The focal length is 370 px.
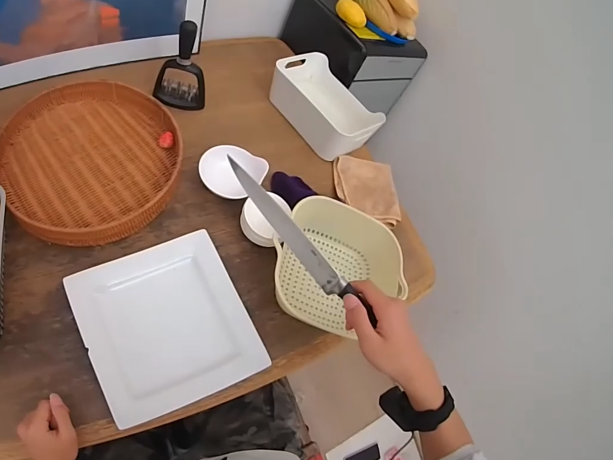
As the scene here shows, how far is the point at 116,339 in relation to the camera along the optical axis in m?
0.442

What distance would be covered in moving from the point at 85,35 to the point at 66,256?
471 mm

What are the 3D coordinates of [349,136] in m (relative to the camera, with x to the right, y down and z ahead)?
(0.091, -0.178, 0.700)

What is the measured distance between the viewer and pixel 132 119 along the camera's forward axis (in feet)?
2.046

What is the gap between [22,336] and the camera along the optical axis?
38.9cm

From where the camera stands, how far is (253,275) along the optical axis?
23.23 inches

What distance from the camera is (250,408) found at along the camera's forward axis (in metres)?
0.578

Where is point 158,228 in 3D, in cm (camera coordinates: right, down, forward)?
(-24.0, -0.2, 56.1)

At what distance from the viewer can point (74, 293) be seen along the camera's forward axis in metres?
0.436

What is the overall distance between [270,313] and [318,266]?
0.192m

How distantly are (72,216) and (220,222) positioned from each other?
9.78 inches

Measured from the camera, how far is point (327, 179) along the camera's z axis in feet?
2.456

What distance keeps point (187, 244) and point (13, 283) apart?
286 mm

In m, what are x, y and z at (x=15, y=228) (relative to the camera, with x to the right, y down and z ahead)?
(-0.462, 0.001, 0.453)

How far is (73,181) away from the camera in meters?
0.519

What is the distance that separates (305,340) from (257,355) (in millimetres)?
95

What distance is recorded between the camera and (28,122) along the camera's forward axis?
0.527m

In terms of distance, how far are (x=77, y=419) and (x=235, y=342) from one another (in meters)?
0.257
